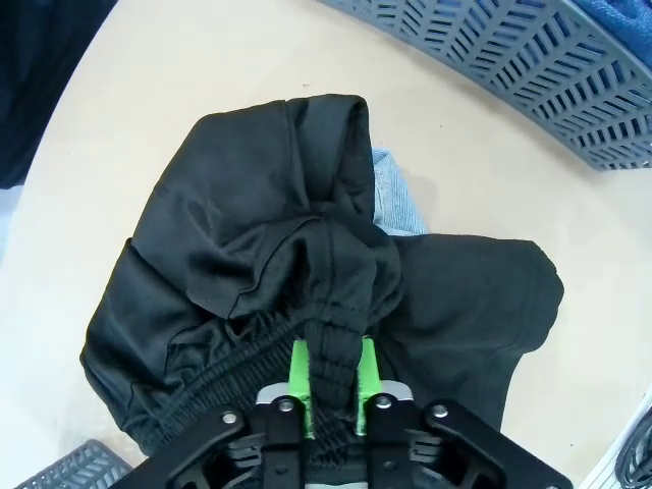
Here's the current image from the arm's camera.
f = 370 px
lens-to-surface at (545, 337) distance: 165 millimeters.
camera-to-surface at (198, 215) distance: 156 millimeters.
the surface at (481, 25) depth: 157 millimeters.
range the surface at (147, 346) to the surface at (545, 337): 208 millimeters.
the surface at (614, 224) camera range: 220 millimeters.
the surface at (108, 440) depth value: 268 millimeters.
